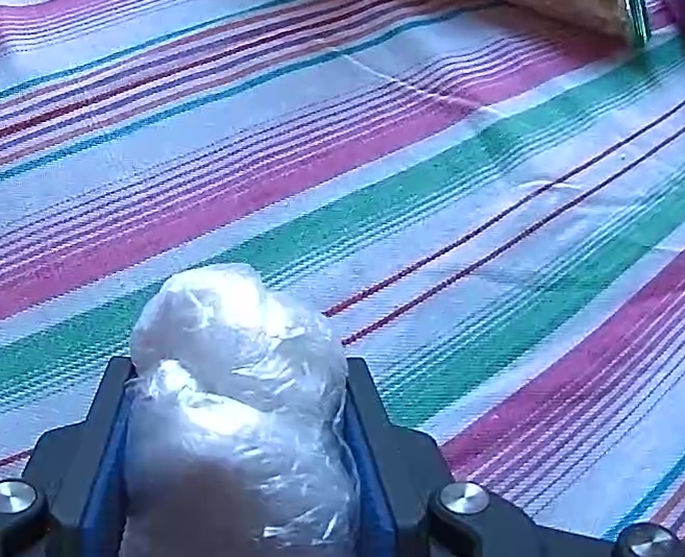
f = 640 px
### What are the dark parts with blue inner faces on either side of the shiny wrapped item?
Gripper jaws

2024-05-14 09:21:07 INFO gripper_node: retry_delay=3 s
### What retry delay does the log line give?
The log line gives a retry delay of 3 s.

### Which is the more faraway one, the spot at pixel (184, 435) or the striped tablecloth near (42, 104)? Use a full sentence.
Of the spot at pixel (184, 435) and the striped tablecloth near (42, 104), the more distant from the viewpoint is the striped tablecloth near (42, 104).

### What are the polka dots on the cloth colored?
The cloth has stripes, not polka dots.

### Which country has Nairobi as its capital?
Kenya

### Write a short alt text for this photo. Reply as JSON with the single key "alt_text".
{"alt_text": "A gripper holding a lumpy, plastic-wrapped white item above a colorful striped cloth"}

